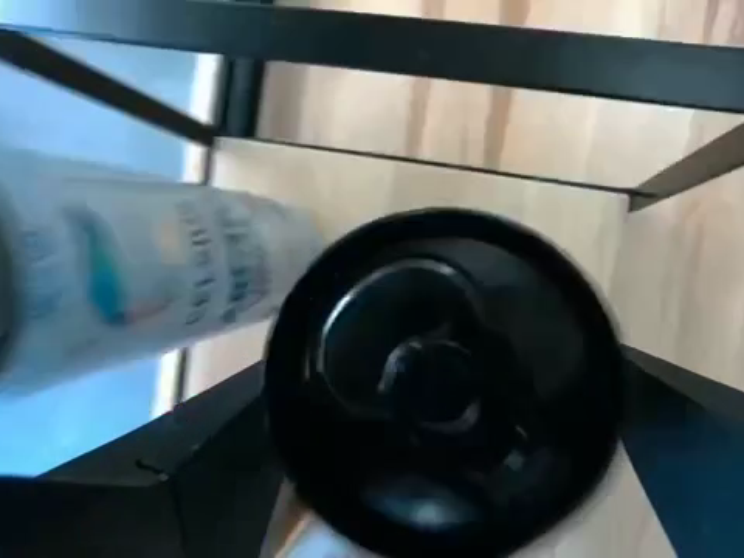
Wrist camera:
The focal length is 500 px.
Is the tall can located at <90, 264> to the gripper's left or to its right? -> left
